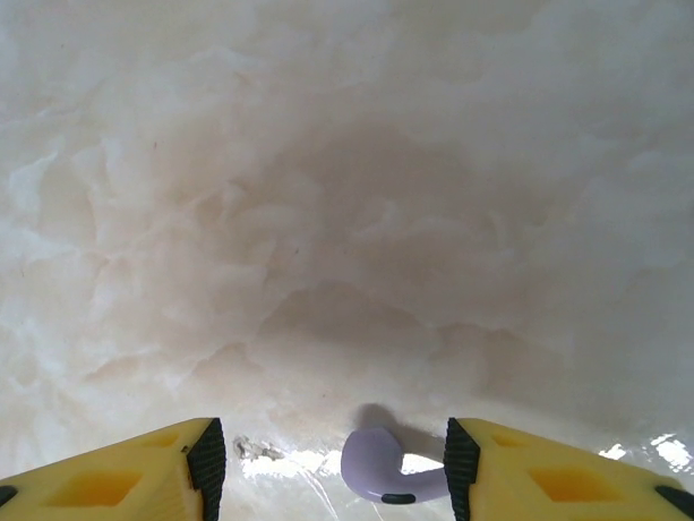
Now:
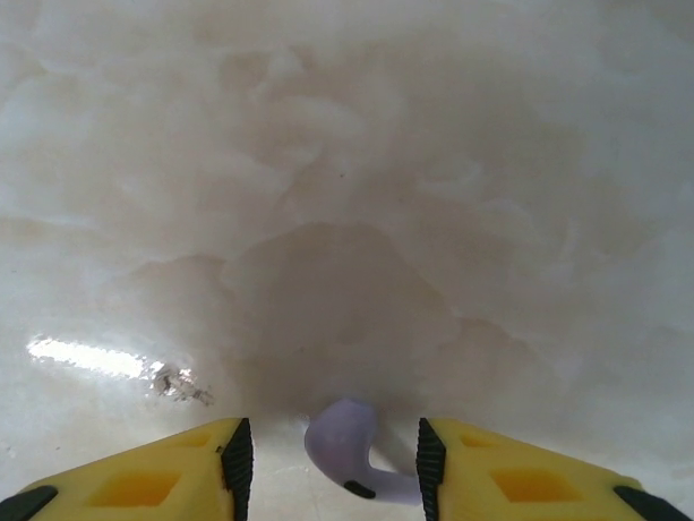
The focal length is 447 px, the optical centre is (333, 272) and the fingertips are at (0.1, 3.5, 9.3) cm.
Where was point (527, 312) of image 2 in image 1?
[493, 303]
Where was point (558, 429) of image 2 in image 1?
[580, 406]
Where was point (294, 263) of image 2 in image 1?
[292, 328]
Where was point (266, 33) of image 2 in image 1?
[213, 179]
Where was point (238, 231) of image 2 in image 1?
[246, 319]
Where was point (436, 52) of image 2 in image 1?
[324, 139]
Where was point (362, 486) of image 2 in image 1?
[399, 495]
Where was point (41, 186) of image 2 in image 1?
[126, 332]
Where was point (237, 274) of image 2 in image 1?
[257, 351]
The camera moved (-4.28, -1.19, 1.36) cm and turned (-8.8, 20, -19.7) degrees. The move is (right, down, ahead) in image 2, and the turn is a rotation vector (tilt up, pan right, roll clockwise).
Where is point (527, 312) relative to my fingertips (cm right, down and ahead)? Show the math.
Same point in image 1: (493, 303)
Lens distortion: small
With the camera's turn undone = (493, 303) rotated by (8.8, -20, 19.7) degrees = (326, 258)
Disparity in x = 326 - 527 = -201 px
Pixels from centre = 326 - 333 = -7 px
Depth = (focal length · move right - pixels from centre · move ahead) / disparity = (447 · (-4.28) - (-7) · 1.36) / (-201) = (-1913.16 - (-9.52)) / (-201) = -1903.64 / (-201) = 9.5 cm
Right of the camera = (x - centre x) · depth / focal length = (527 - 333) · 9.5 / 447 = 4.1 cm
Down from the camera = (y - centre y) · depth / focal length = (312 - 272) · 9.5 / 447 = 0.9 cm
From the fingertips = (right, down, depth) - fingertips = (4.1, 0.9, 9.5) - (0.1, 3.5, 9.3) = (4.0, -2.6, 0.2) cm
Would closing now pinch that exact spot? no
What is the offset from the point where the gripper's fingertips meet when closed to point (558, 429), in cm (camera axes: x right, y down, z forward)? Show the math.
Same point in image 1: (580, 406)
Lens distortion: small
With the camera's turn undone = (580, 406) rotated by (8.8, -20, 19.7) degrees = (361, 365)
Disparity in x = 361 - 558 = -197 px
Pixels from centre = 361 - 333 = 28 px
Depth = (focal length · move right - pixels from centre · move ahead) / disparity = (447 · (-4.28) - 28 · 1.36) / (-197) = (-1913.16 - 38.08) / (-197) = -1951.24 / (-197) = 9.9 cm
Right of the camera = (x - centre x) · depth / focal length = (558 - 333) · 9.9 / 447 = 5.0 cm
Down from the camera = (y - centre y) · depth / focal length = (429 - 272) · 9.9 / 447 = 3.5 cm
From the fingertips = (right, down, depth) - fingertips = (5.0, 3.5, 9.9) - (0.1, 3.5, 9.3) = (4.9, 0.0, 0.6) cm
Would closing now pinch that exact spot? maybe
